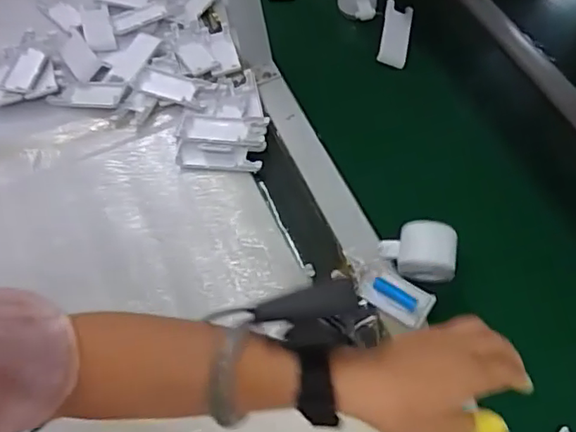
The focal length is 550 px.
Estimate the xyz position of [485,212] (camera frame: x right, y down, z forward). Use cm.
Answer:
(29.0, -0.5, 76.8)

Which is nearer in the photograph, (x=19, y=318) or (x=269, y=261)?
(x=19, y=318)

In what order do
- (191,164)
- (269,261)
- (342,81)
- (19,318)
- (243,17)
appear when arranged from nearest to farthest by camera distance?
(19,318) < (269,261) < (191,164) < (342,81) < (243,17)

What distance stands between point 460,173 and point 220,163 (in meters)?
0.335

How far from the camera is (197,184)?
2.195ft

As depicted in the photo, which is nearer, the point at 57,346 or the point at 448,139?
the point at 57,346

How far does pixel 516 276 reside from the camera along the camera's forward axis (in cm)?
78.0

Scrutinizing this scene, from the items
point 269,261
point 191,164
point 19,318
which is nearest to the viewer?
point 19,318

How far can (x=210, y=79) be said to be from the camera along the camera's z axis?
72.3cm

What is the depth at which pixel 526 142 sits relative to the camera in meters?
0.724

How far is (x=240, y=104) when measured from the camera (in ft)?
2.318

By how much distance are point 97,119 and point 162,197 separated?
153mm

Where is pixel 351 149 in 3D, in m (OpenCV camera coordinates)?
(0.091, -0.095, 0.761)

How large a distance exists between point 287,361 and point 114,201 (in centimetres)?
38.9

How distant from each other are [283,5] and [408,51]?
21.3cm

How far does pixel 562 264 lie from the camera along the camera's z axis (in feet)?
2.493

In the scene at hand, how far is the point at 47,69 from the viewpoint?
2.514 ft

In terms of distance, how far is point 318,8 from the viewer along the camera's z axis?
80.5cm

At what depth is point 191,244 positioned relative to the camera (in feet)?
2.085

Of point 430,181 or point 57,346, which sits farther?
point 430,181

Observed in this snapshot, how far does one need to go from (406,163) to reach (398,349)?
16.31 inches

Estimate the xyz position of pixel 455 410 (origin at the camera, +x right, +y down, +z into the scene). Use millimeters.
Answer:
(115, 133, 367)

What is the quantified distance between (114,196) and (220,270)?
170 millimetres
